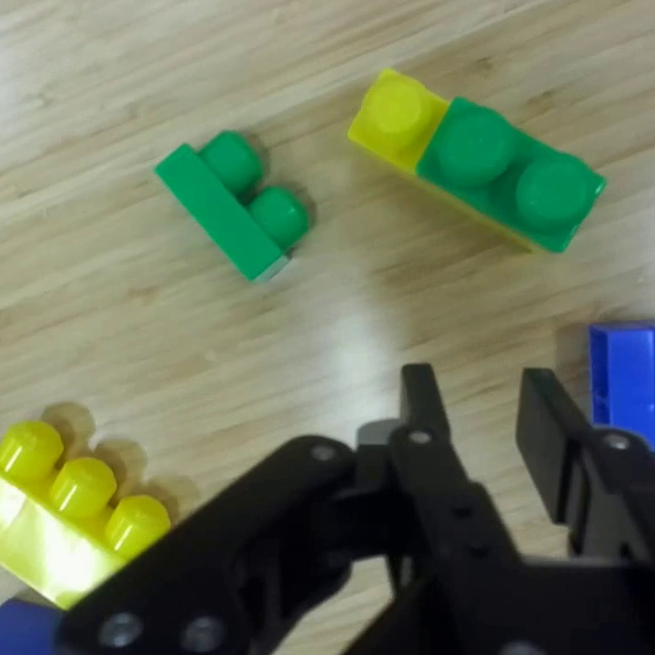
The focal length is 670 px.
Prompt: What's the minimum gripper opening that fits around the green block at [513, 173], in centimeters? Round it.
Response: Maybe 3 centimeters.

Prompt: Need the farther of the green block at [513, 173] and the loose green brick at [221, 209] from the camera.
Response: That's the loose green brick.

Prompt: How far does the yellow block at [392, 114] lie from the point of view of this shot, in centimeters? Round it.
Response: Roughly 25 centimeters from the viewpoint.

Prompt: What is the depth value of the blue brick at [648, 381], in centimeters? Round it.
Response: It's about 27 centimeters away.

